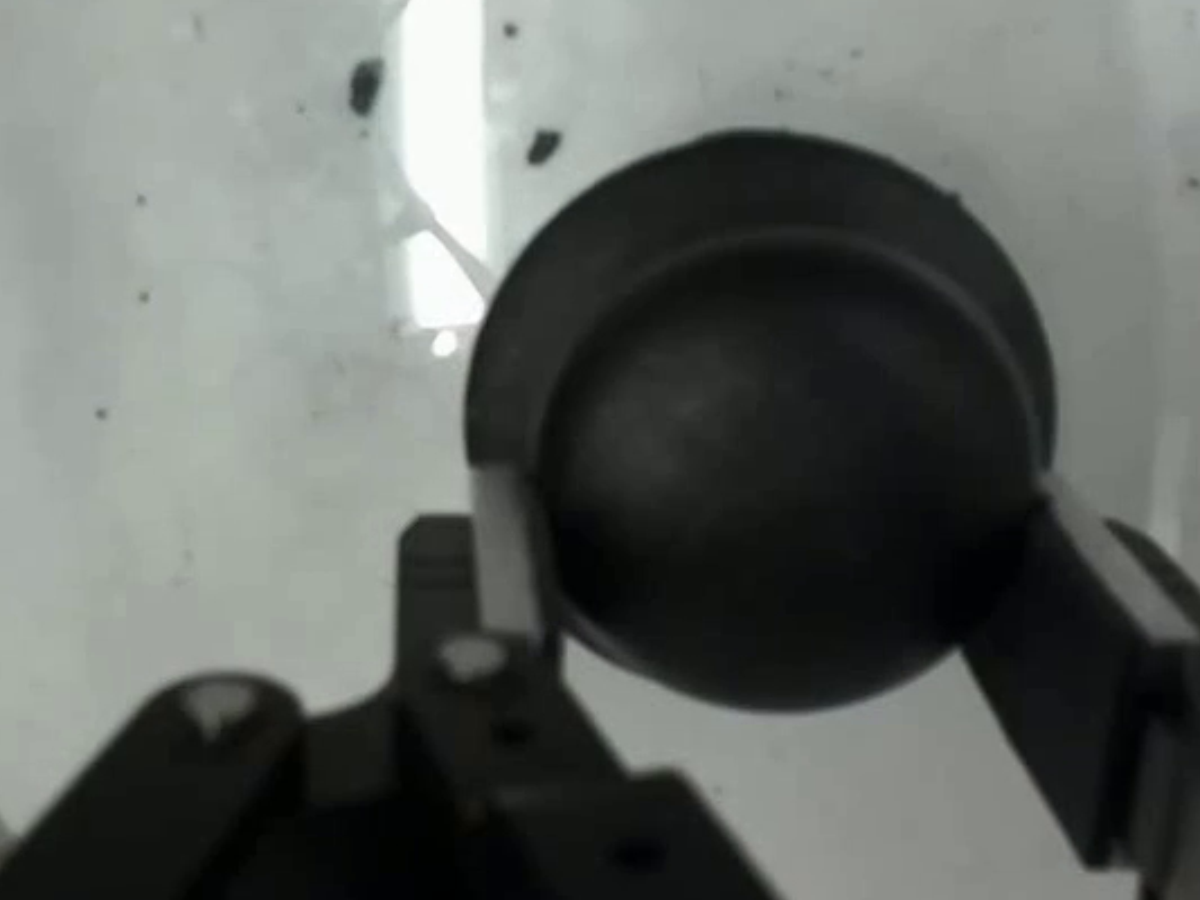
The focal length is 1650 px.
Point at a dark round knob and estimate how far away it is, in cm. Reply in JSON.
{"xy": [766, 356], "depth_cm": 15.2}
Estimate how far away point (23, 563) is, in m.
0.224
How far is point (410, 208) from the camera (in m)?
0.207
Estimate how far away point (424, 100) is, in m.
0.204
